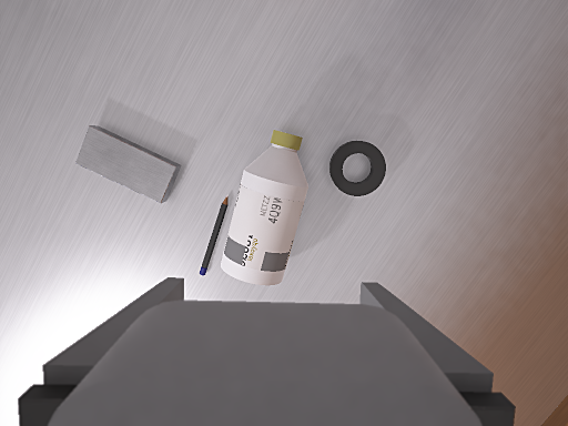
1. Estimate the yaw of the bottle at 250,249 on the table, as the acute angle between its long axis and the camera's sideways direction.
75°.
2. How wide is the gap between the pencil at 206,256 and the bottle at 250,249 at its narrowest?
2.0 cm.
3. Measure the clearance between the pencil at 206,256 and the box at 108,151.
5.7 cm.
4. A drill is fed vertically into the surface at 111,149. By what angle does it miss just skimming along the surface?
90°.
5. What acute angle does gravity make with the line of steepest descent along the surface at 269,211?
86°.
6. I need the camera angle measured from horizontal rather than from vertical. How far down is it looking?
79°.
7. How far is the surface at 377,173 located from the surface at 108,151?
28.3 cm.
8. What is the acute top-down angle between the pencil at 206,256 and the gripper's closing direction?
73°.
